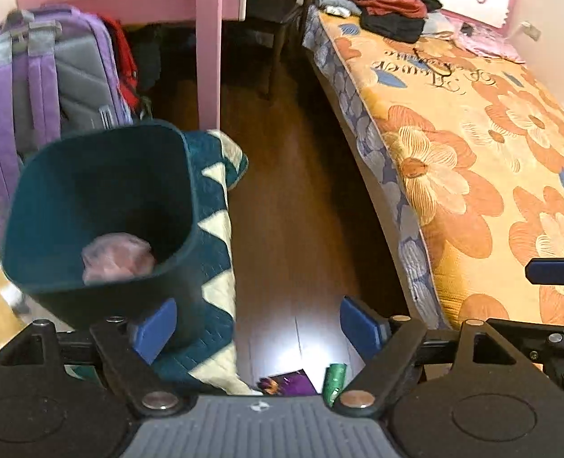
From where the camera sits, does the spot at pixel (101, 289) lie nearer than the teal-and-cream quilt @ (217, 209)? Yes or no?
yes
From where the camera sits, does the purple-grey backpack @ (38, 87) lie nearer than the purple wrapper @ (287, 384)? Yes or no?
yes
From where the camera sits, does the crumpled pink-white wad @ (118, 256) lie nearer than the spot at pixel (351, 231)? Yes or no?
yes
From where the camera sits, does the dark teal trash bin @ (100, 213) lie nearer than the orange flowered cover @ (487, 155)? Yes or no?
yes
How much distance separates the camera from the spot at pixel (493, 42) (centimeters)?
I'd estimate 153.9 centimeters.
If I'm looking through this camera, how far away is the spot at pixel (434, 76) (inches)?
I'd say 45.7 inches.
